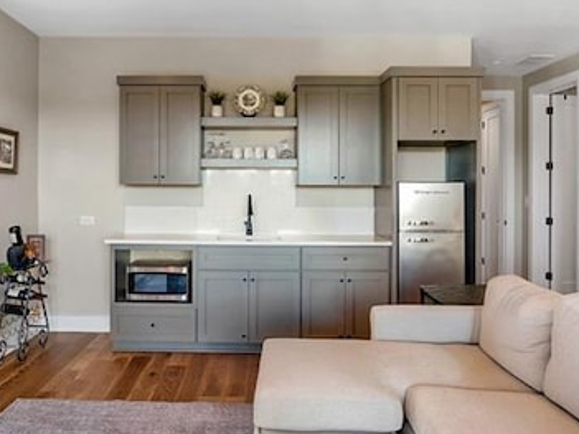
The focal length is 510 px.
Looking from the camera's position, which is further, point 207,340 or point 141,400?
point 207,340

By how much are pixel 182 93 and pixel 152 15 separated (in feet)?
2.27

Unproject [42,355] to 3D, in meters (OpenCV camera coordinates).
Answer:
(-2.05, 1.13, 4.24)

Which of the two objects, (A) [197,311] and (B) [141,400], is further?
(A) [197,311]

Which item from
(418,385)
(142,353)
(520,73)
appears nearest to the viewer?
(418,385)

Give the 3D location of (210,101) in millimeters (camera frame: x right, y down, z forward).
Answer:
(-748, -1091, 4729)

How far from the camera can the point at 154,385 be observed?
3.65m

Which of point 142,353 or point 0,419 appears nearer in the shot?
point 0,419

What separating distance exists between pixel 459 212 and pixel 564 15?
1825mm

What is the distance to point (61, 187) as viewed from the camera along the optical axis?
4.84 metres

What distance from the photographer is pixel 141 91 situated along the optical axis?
4.48 metres

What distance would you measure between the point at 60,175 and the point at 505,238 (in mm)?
5101

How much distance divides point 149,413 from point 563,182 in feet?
17.0

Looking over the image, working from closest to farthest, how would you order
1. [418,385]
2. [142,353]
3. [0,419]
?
[418,385], [0,419], [142,353]

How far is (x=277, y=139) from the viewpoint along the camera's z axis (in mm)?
4844

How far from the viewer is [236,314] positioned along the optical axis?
433 centimetres

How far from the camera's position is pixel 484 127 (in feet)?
22.3

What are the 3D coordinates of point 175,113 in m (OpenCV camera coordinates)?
(-1.02, -0.94, 4.50)

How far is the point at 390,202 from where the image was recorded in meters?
4.45

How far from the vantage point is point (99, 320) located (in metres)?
4.89

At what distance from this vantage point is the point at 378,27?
14.8 feet

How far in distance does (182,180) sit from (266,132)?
0.92 meters

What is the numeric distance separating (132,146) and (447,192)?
278cm
